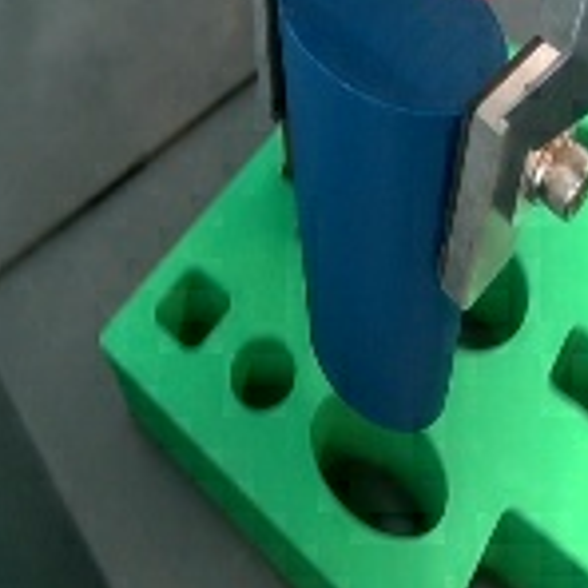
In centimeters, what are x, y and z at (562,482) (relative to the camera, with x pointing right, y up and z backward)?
(9.9, -5.2, -22.2)

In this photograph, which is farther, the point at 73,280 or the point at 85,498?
the point at 73,280

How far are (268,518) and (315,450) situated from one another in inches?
1.36

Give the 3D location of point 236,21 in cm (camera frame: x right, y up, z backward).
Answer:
(-3.5, 12.8, -39.2)

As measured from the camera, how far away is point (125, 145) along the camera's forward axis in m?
0.37

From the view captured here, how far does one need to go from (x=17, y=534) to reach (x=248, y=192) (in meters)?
0.14

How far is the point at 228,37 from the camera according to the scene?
15.36 inches

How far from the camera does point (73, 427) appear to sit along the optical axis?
0.989 feet

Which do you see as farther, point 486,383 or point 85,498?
point 85,498

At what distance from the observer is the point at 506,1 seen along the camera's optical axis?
42.7 centimetres

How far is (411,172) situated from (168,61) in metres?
0.28

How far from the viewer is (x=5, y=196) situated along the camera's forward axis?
0.34 m

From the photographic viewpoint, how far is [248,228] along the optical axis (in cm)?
28.5

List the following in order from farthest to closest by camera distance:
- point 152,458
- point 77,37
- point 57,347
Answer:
1. point 77,37
2. point 57,347
3. point 152,458

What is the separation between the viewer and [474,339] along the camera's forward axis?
30.8 cm

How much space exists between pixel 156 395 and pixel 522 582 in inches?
6.15

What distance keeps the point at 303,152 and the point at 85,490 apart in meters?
0.19

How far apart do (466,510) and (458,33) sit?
13.7 centimetres

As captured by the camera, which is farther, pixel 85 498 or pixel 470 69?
pixel 85 498

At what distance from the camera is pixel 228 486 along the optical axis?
243 mm

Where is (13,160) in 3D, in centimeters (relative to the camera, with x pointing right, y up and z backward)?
(-14.9, 5.3, -34.3)

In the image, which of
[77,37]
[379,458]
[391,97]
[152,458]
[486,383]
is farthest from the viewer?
[77,37]

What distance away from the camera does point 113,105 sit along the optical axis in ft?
1.19
